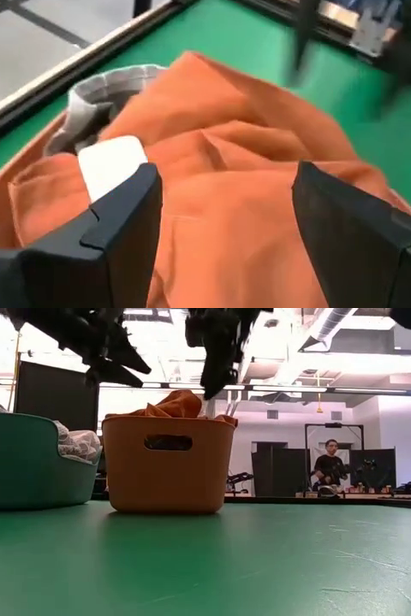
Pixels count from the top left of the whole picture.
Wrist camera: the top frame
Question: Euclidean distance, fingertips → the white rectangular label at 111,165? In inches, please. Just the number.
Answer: 4.6

